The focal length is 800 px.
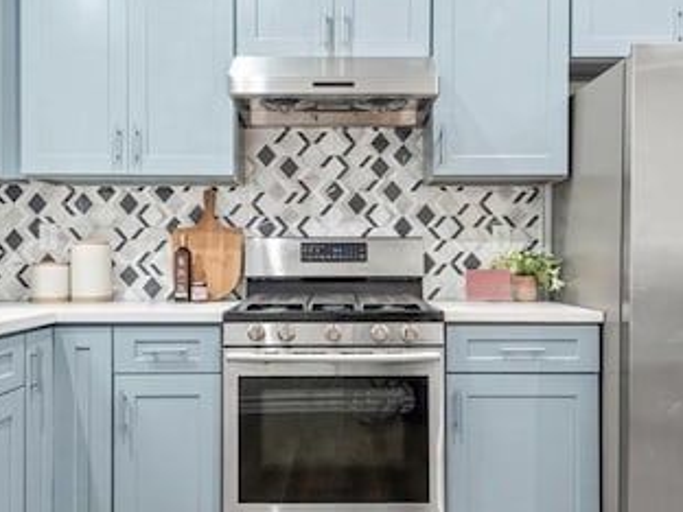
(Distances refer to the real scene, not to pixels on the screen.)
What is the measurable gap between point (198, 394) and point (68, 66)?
54.4 inches

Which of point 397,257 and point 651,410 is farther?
point 397,257

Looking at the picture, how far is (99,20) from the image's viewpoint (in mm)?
3112

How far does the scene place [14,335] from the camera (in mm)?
2487

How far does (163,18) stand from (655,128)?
186 cm

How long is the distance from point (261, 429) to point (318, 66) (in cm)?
134

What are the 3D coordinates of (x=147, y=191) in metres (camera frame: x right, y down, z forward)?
(-0.85, -0.28, 3.48)

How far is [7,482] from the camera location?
2.43 metres

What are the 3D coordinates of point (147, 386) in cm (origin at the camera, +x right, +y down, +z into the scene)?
(-69, 46, 285)

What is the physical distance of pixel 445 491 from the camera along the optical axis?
285cm

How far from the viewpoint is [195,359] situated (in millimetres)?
2856

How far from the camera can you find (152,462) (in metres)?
2.85

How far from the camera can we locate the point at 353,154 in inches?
137

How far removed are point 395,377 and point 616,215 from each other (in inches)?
36.9

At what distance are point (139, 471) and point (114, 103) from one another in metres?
1.40

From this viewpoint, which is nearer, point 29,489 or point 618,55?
point 29,489

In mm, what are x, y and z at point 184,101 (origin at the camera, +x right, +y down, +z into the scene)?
(-615, -605, 3126)

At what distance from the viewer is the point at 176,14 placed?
311cm

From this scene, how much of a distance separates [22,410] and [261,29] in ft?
5.39

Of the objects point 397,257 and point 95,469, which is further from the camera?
point 397,257

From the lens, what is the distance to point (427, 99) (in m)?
3.13
